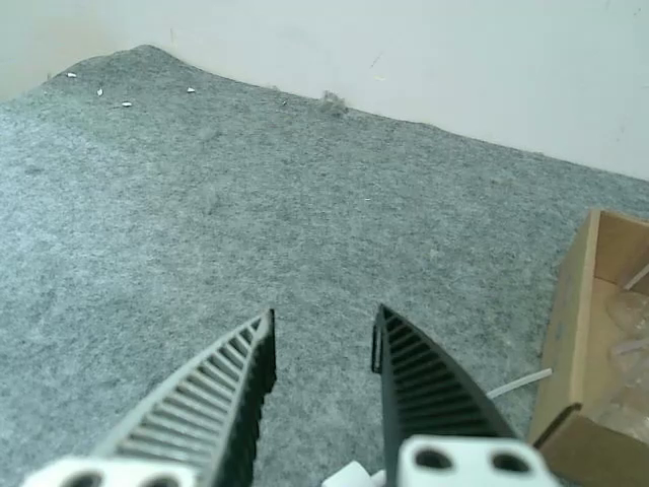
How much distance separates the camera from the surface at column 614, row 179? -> Along the camera's viewing axis, the surface at column 614, row 179 is 409 mm out.
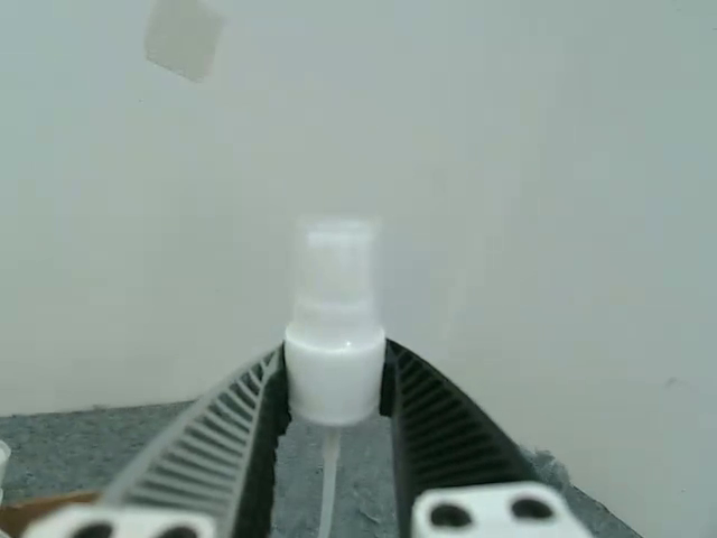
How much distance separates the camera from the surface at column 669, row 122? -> Along the camera's viewing axis, the surface at column 669, row 122 is 532 mm out.
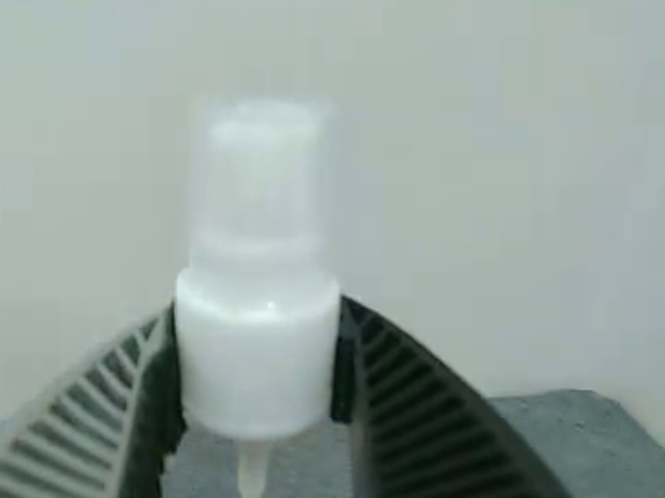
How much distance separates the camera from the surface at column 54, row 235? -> Along the camera's viewing axis, the surface at column 54, row 235 is 521 mm out.
